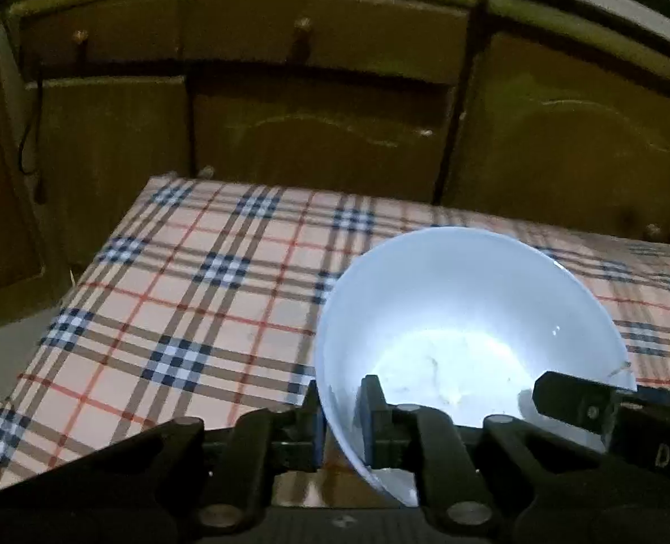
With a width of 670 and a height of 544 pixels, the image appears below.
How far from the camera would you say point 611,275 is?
39.4 cm

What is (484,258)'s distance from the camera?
0.606ft

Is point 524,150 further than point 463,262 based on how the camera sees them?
Yes

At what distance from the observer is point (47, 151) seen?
2.096ft

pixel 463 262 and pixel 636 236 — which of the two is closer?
pixel 463 262

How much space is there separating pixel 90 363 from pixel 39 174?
0.648 m

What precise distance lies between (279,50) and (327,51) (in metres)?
0.061

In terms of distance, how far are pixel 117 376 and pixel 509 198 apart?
0.533 m

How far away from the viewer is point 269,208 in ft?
1.380

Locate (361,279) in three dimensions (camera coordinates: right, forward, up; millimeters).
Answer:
(11, 170, -3)

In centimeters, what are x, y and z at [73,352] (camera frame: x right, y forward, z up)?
(-19.1, 26.2, -5.6)

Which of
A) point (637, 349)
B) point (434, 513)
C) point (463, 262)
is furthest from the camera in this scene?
point (637, 349)

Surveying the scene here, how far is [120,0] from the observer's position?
0.457 metres

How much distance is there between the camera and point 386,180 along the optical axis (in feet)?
1.947

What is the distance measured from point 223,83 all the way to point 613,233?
622mm

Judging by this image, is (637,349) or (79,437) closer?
(79,437)

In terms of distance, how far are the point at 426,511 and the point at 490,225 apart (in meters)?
0.419

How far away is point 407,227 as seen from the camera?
417 mm

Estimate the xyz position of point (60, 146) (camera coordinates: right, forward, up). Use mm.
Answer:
(-502, 630, 235)

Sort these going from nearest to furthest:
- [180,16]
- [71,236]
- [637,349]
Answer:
1. [637,349]
2. [180,16]
3. [71,236]

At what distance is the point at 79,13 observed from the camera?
0.469m

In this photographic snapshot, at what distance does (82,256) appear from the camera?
79.2 cm

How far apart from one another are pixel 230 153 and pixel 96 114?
25.1 centimetres
